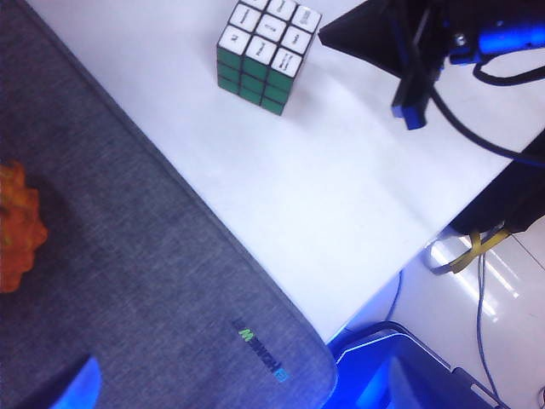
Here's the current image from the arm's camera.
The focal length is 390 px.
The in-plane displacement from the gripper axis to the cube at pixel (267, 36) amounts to 0.001m to the left and 0.052m up.
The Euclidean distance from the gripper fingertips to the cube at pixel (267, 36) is 0.229m.
